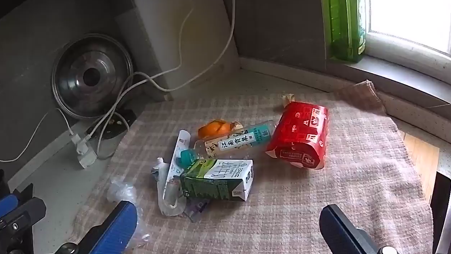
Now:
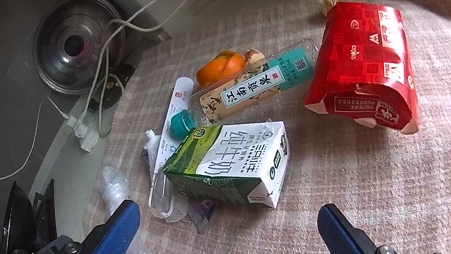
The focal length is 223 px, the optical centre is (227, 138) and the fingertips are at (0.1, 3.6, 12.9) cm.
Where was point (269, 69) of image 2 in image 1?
[248, 133]
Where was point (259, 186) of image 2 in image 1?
[240, 184]
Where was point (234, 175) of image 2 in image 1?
[227, 178]
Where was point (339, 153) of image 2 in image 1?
[281, 179]
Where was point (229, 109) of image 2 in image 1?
[221, 151]
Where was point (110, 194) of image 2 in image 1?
[123, 193]
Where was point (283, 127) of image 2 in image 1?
[252, 163]
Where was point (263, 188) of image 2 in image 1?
[241, 186]
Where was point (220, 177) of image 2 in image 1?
[219, 179]
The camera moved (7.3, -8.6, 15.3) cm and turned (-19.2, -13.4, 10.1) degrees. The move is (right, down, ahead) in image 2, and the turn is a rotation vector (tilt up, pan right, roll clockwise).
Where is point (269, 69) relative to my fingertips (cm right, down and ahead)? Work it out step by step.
Match in image 1: (248, 133)
Lens distortion: too large to triangulate
Depth by eye ~ 20.5 cm
Right of the camera ~ 4.1 cm
Down from the camera ~ -6.6 cm
Offset = (right, down, depth) - fingertips = (4.1, -6.6, 20.5) - (0.1, 3.6, 12.9) = (4.0, -10.2, 7.6) cm
Between the fingers? no
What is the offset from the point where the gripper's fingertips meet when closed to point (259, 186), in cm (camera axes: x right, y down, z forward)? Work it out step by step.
Match in image 1: (240, 184)
Lens distortion: small
Without the rotation = (240, 184) rotated by (19.2, 13.4, -10.1) degrees = (295, 101)
Disparity in y = 101 - 186 = -85 px
Pixels from centre = 101 - 138 = -37 px
Depth = (focal length * move down - pixels from centre * move ahead) / disparity = (223 * (-8.6) - (-37) * 15.3) / (-85) = (-1917.8 - (-566.1)) / (-85) = -1351.7 / (-85) = 15.9 cm
Right of the camera = (x - centre x) * depth / focal length = (259 - 227) * 15.9 / 223 = 2.3 cm
Down from the camera = (y - centre y) * depth / focal length = (186 - 138) * 15.9 / 223 = 3.4 cm
Offset = (right, down, depth) - fingertips = (2.3, 3.4, 15.9) - (0.1, 3.6, 12.9) = (2.2, -0.2, 3.0) cm
Between the fingers? no
